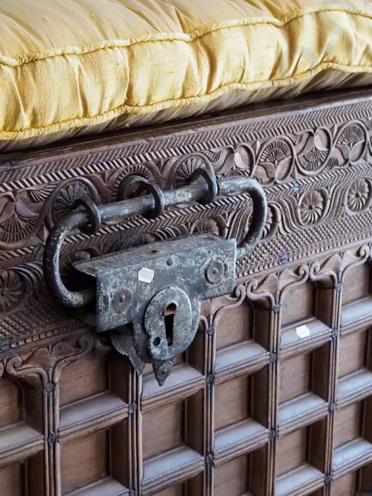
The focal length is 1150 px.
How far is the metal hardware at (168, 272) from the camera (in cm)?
82.7
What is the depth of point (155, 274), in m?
0.806
